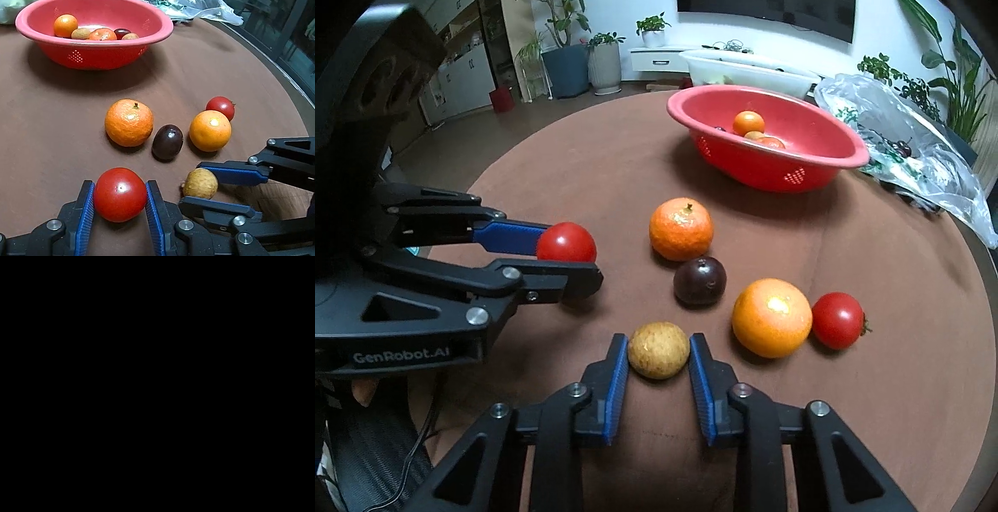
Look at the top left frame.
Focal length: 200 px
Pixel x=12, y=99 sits 16.2cm from the camera.
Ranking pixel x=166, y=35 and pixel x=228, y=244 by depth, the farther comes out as pixel x=166, y=35.
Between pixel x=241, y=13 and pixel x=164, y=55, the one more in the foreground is pixel x=164, y=55.
